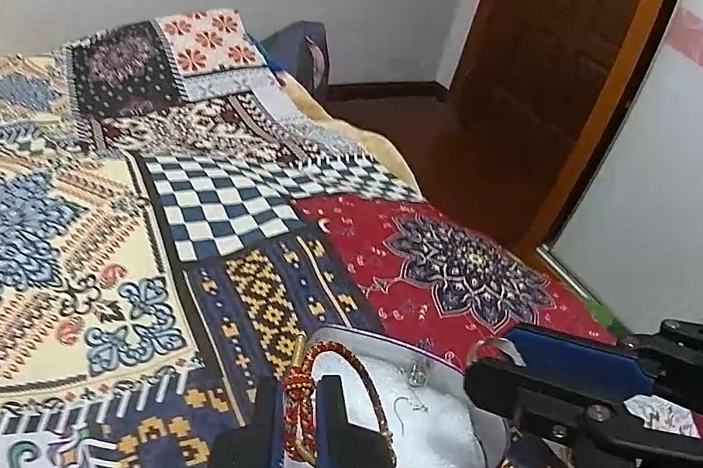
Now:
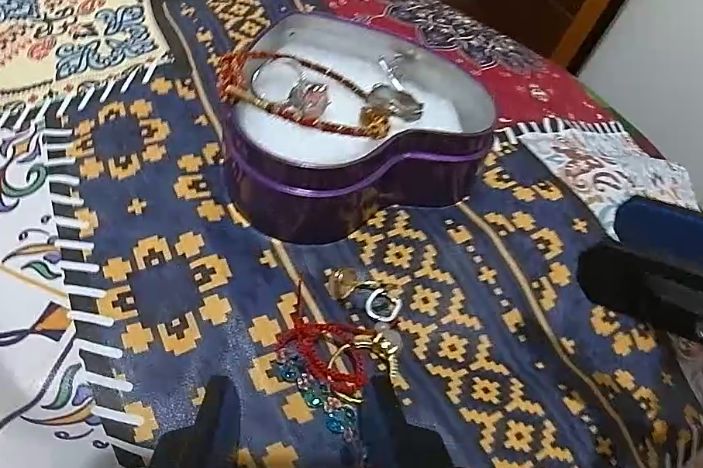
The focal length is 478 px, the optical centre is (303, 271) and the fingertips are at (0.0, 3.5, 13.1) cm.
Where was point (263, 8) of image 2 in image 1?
[284, 285]
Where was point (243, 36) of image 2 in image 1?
[268, 326]
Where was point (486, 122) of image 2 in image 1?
[500, 450]
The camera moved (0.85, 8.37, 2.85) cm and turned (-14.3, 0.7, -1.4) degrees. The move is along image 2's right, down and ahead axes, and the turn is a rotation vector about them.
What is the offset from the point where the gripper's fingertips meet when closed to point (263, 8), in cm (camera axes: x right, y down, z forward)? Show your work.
Same point in image 1: (284, 285)
Lens distortion: too large to triangulate
Depth by eye ≈ 23.0 cm
Right of the camera ≈ -2.1 cm
Down from the camera ≈ -14.3 cm
From the fingertips = (right, down, depth) - fingertips = (-2.1, -14.3, 23.0) - (0.0, 3.5, 13.1) = (-2.1, -17.8, 9.9) cm
Between the fingers? no
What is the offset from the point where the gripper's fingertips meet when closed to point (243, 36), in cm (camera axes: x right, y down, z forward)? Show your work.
Same point in image 1: (268, 326)
Lens distortion: too large to triangulate
Depth by eye ≈ 21.5 cm
Right of the camera ≈ -3.0 cm
Down from the camera ≈ -11.7 cm
From the fingertips = (right, down, depth) - fingertips = (-3.0, -11.7, 21.5) - (0.0, 3.5, 13.1) = (-3.0, -15.2, 8.4) cm
Between the fingers? no
